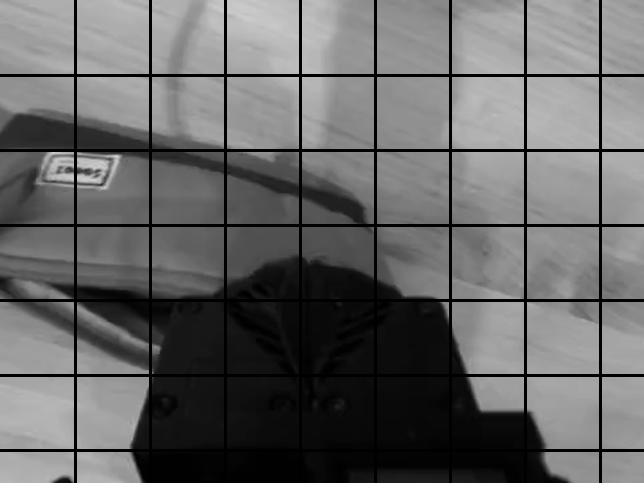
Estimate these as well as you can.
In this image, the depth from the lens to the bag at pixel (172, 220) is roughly 21.9 centimeters.
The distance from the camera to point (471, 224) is 29.9 centimeters.
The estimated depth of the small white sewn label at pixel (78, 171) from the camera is 23.6 centimeters.
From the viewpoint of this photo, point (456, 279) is 31.5 centimeters away.
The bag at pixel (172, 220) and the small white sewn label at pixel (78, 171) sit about 6.0 centimeters from each other.
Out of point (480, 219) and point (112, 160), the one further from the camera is point (480, 219).
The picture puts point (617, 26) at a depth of 25.5 centimeters.
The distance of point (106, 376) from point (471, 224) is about 26.8 centimeters.
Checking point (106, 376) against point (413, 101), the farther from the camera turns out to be point (106, 376).
